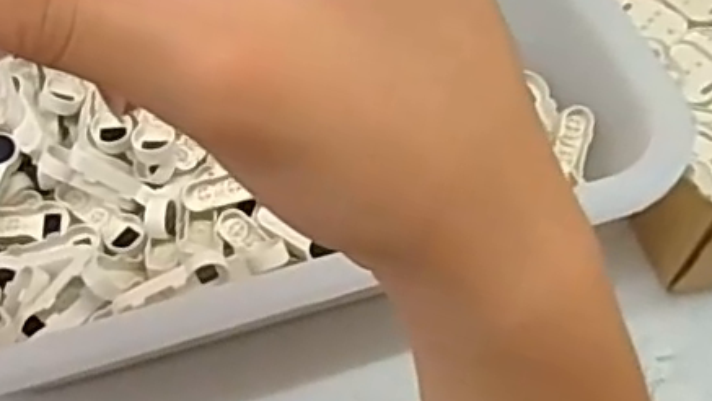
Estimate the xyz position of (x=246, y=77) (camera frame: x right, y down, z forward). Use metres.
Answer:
(-0.016, -0.018, 0.134)

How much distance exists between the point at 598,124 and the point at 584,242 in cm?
26.3

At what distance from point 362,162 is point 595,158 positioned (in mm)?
301

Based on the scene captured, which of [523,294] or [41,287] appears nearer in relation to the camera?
[523,294]

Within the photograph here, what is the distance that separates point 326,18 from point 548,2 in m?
0.339

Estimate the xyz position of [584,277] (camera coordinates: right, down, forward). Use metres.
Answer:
(0.041, 0.014, 0.172)

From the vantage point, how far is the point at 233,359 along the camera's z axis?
0.401 m

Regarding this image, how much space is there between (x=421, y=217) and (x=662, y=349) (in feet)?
1.013

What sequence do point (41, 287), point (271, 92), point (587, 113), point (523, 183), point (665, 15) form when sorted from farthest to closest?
point (665, 15) → point (587, 113) → point (41, 287) → point (523, 183) → point (271, 92)

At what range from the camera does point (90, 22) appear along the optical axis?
0.134 m

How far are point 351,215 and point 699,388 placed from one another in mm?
314

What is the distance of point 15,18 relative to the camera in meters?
0.135

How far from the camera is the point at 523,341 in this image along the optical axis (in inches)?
6.60

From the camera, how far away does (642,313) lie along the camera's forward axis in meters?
0.436

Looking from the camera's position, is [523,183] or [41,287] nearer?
[523,183]

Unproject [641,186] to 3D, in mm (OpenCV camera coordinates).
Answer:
(111, -6, 374)

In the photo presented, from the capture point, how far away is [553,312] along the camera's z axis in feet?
0.546

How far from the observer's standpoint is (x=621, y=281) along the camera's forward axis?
445mm

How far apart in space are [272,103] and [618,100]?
1.012 feet

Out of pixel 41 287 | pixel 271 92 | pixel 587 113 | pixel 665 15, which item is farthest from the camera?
pixel 665 15

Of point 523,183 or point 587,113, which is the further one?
point 587,113

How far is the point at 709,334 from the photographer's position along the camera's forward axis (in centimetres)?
43.2

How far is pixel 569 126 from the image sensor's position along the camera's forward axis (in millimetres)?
425
